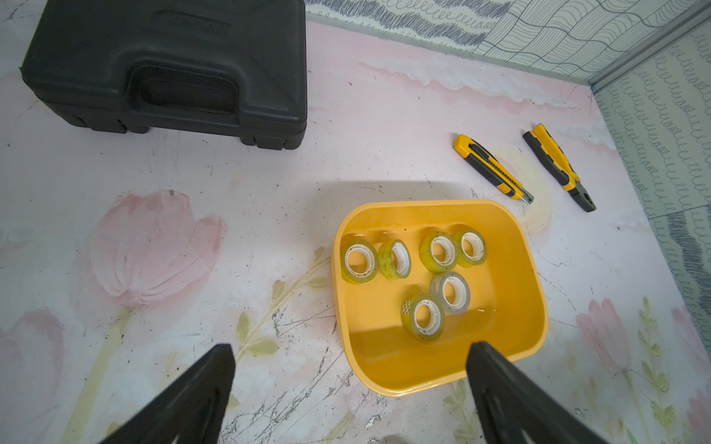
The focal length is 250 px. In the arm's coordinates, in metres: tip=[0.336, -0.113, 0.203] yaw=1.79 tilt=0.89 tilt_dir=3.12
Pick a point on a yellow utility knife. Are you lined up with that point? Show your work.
Yellow utility knife: pixel (472, 151)
Where the gripper would land, going straight down: (301, 337)
Error right in the picture ≈ 0.243 m
Error up in the picture ≈ 0.245 m
Picture right, in the arm's axes = (cos(yaw), sin(yaw)) = (cos(1.79), sin(1.79)) = (-0.217, 0.976)
Picture up, in the arm's axes = (-sin(yaw), cos(yaw)) = (-0.976, -0.217)
Move = error right × picture right + error up × picture up = 0.243 × (-0.217, 0.976) + 0.245 × (-0.976, -0.217) = (-0.292, 0.184) m
New position = tip + move = (0.336, -0.113) + (-0.292, 0.184) = (0.044, 0.071) m
Distance to move = √((-0.292)² + 0.184²) = 0.345 m
Lined up (within 0.02 m)? 0.345 ≥ 0.02, so no
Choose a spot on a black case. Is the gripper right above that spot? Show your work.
Black case: pixel (134, 65)
Where the gripper would land, going straight down: (301, 337)
Error right in the picture ≈ -0.175 m
Error up in the picture ≈ 0.217 m
Picture right, in the arm's axes = (cos(yaw), sin(yaw)) = (cos(1.79), sin(1.79)) = (-0.217, 0.976)
Picture up, in the arm's axes = (-sin(yaw), cos(yaw)) = (-0.976, -0.217)
Move = error right × picture right + error up × picture up = -0.175 × (-0.217, 0.976) + 0.217 × (-0.976, -0.217) = (-0.174, -0.218) m
New position = tip + move = (0.336, -0.113) + (-0.174, -0.218) = (0.162, -0.331) m
Distance to move = √((-0.174)² + (-0.218)²) = 0.279 m
Lined up (within 0.02 m)? 0.279 ≥ 0.02, so no
